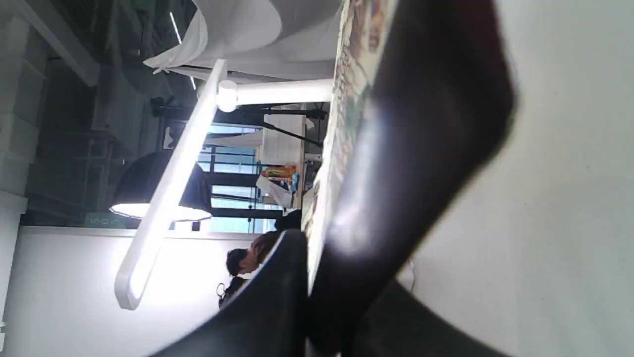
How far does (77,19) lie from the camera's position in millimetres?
3526

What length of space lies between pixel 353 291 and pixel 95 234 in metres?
3.53

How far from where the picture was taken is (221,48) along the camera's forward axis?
79.13 inches

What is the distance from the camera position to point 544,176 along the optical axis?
42.1 centimetres

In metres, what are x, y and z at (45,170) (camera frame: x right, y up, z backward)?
(-2.000, -0.155, -3.292)

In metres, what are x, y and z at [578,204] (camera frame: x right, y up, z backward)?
(0.211, -0.046, -0.374)

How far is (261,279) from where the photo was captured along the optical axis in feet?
0.29

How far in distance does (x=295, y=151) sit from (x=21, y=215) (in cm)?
209.8

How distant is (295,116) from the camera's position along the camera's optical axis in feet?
7.43

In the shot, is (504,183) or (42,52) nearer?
(504,183)

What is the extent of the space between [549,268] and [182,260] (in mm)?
3147

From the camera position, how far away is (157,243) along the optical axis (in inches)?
12.81

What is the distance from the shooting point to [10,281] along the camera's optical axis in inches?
116.19

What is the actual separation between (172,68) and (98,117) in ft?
6.31

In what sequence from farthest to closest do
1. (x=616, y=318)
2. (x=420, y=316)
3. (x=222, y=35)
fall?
(x=222, y=35) → (x=616, y=318) → (x=420, y=316)

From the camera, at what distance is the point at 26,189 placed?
3066mm

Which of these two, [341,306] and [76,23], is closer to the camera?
[341,306]

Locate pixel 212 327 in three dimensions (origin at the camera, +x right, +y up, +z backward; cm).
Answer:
(-1.7, -2.7, -7.0)

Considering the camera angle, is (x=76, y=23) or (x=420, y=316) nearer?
(x=420, y=316)

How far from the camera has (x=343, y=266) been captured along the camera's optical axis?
7.3cm

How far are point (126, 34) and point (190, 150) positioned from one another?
4.56 meters

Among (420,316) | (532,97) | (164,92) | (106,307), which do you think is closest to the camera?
(420,316)
